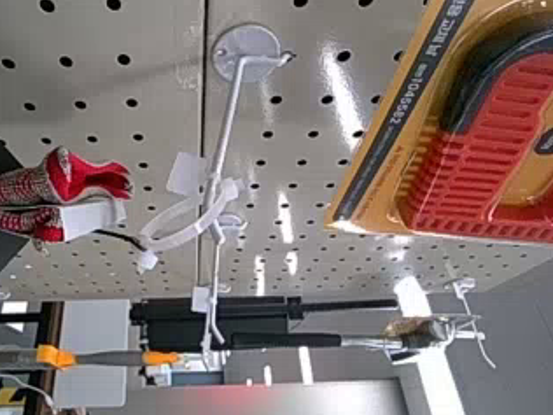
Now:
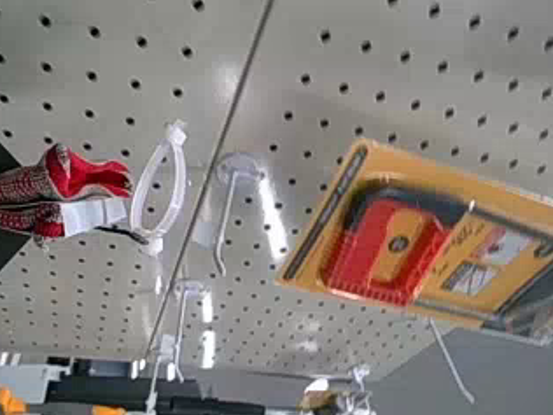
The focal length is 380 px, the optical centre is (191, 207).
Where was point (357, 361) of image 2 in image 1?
[459, 275]
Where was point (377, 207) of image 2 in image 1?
[515, 75]
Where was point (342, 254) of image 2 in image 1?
[438, 175]
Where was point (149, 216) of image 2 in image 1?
[140, 145]
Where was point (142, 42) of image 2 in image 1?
out of view
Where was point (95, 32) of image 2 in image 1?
out of view
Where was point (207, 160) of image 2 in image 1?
[194, 46]
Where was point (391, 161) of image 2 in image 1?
out of view
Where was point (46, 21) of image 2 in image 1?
out of view
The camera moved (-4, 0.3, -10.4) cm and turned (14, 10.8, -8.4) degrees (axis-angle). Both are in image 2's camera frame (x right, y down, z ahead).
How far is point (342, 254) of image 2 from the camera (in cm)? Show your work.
Same point in image 1: (438, 175)
Lens distortion: small
With the camera's turn undone = (438, 175) rotated by (-14, -10.8, 8.4) degrees = (345, 296)
Shift in y = 296 - 254 = 42 px
Pixels from centre = 296 - 207 = 89 px
Depth = (focal length * move down - pixels from centre * move ahead) / shift = (380 * 0.3 - 89 * (-10.4)) / 42 = (114 - (-925.6)) / 42 = 1039.6 / 42 = 24.8 cm
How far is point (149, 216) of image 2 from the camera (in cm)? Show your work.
Same point in image 1: (140, 145)
Lens distortion: small
With the camera's turn undone = (140, 145) rotated by (-14, -10.8, 8.4) degrees = (68, 225)
Shift in x = 68 - 149 = -81 px
Pixels from centre = 68 - 191 = -123 px
Depth = (focal length * move right - pixels from centre * move ahead) / shift = (380 * (-4) - (-123) * (-10.4)) / (-81) = (-1520 - 1279.2) / (-81) = -2799.2 / (-81) = 34.6 cm
